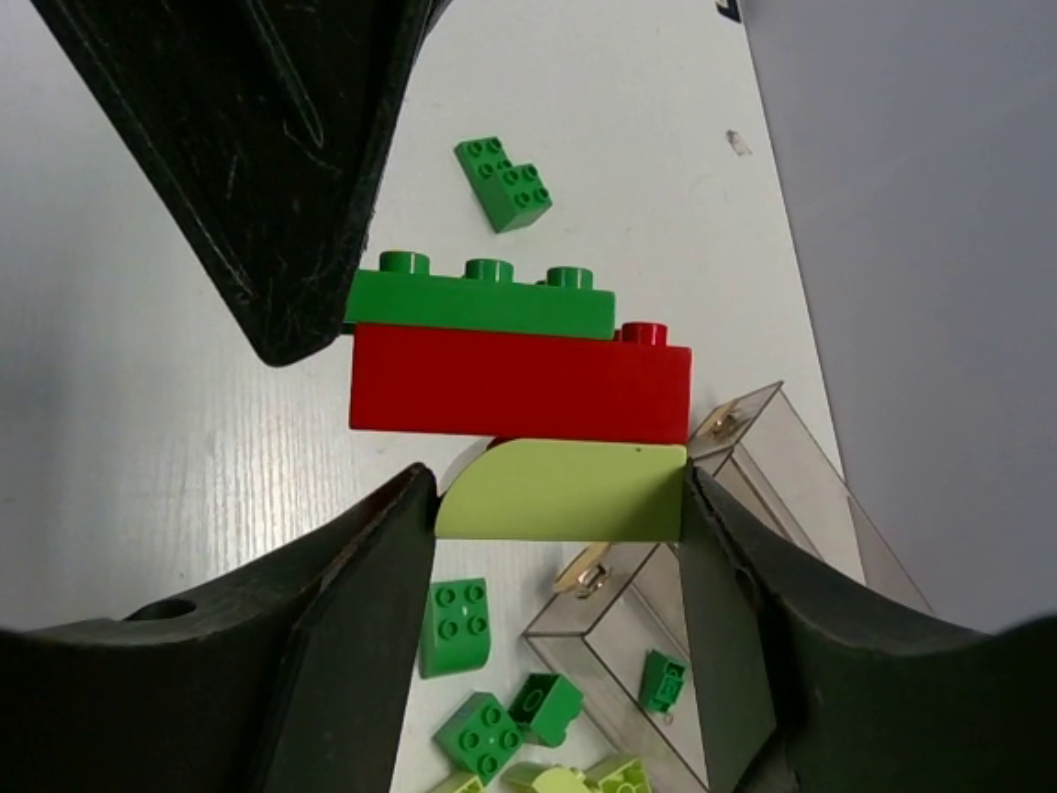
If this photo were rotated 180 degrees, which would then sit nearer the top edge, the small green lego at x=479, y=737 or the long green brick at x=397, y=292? the small green lego
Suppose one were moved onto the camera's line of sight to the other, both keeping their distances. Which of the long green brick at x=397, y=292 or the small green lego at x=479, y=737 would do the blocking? the long green brick
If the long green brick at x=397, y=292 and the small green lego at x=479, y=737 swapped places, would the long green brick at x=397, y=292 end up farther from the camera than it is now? yes
